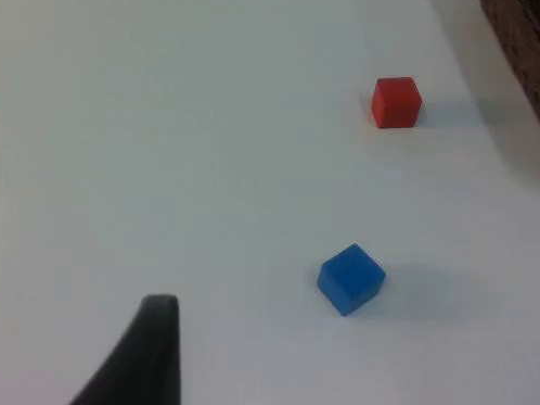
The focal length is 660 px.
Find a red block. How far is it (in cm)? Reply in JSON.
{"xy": [396, 101], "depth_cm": 51.3}
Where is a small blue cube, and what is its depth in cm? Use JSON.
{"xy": [350, 279], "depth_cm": 41.6}
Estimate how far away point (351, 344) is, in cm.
41.7
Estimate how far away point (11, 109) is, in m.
0.556
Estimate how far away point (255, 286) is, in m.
0.444
